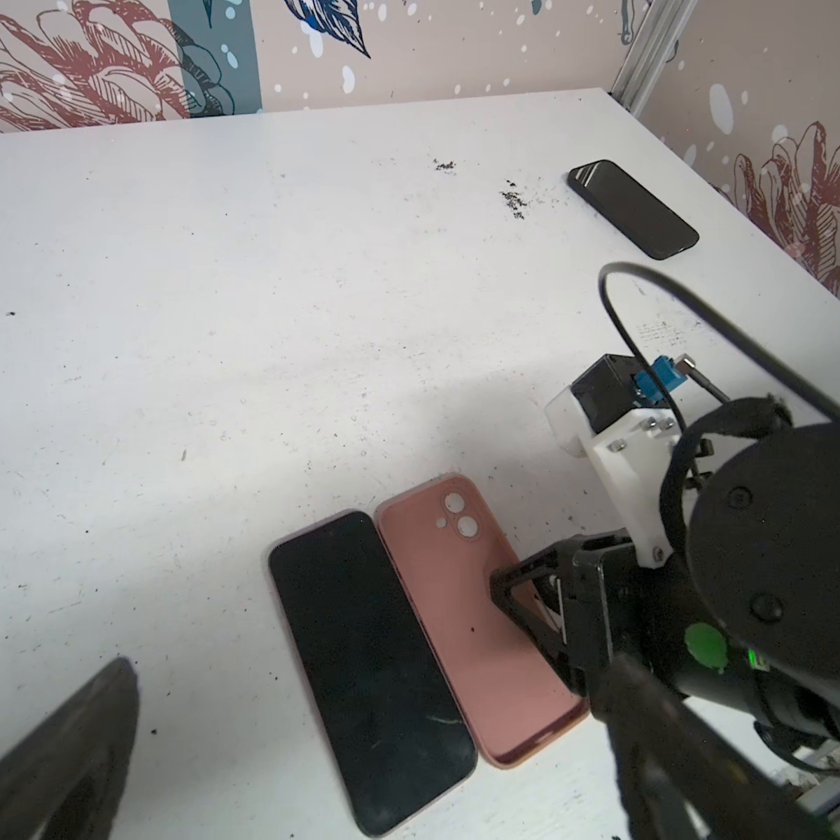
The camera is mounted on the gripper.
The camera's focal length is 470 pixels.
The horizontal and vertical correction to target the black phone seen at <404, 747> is 2.2 cm to the right and 17.5 cm down.
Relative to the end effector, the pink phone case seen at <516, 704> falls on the right.
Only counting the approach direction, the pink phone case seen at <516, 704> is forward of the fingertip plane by 10.8 cm.
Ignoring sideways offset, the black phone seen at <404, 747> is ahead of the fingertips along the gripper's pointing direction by 8.7 cm.
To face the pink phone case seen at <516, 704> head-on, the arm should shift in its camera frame down.
